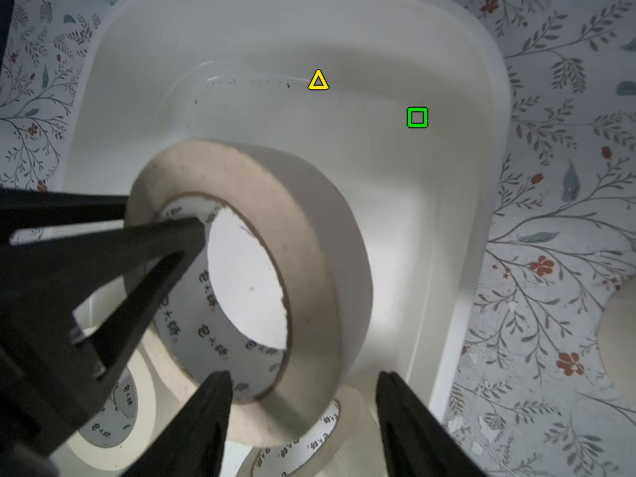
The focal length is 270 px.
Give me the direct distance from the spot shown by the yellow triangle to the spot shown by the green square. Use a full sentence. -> From the spot shown by the yellow triangle to the spot shown by the green square it is 4.1 inches.
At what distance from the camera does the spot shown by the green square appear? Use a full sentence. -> Seen from the camera, the spot shown by the green square lies at a depth of 9.7 inches.
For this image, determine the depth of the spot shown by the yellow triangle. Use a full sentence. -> The camera's distance to the spot shown by the yellow triangle comes out to 10.5 inches.
